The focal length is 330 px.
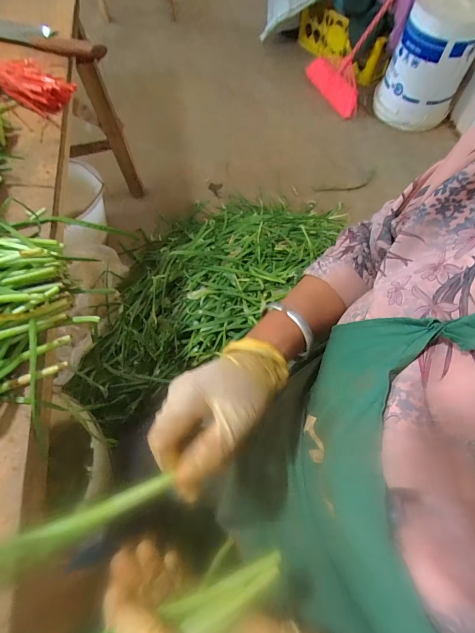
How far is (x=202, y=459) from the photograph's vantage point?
235 mm

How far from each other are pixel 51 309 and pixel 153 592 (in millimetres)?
254

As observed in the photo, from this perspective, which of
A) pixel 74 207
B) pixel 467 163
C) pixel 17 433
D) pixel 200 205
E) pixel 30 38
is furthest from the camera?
pixel 200 205

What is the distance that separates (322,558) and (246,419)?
0.488 ft

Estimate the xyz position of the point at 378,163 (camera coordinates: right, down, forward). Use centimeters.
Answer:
(64.7, -70.6, 153.2)

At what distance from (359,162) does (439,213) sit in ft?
4.941

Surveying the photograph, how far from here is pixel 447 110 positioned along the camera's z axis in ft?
4.650

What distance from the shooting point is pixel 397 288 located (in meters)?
0.232

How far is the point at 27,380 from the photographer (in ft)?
1.002

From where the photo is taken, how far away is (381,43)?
145.5cm

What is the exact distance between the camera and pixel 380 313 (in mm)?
246

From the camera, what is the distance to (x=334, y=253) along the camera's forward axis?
0.349 metres

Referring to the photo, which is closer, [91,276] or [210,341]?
[210,341]

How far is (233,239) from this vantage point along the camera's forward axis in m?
0.854

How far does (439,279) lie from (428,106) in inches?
62.31

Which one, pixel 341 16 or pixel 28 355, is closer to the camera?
pixel 28 355

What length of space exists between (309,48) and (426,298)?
6.846 ft

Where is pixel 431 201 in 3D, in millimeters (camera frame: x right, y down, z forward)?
(125, -74, 216)

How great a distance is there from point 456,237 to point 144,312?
77.3cm

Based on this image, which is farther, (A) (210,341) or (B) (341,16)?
(B) (341,16)

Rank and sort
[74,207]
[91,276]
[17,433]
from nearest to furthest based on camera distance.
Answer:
[17,433] < [91,276] < [74,207]

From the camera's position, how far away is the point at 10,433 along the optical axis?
0.289 metres

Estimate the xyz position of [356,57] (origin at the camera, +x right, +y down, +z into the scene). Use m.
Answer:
(0.521, -1.138, 1.460)
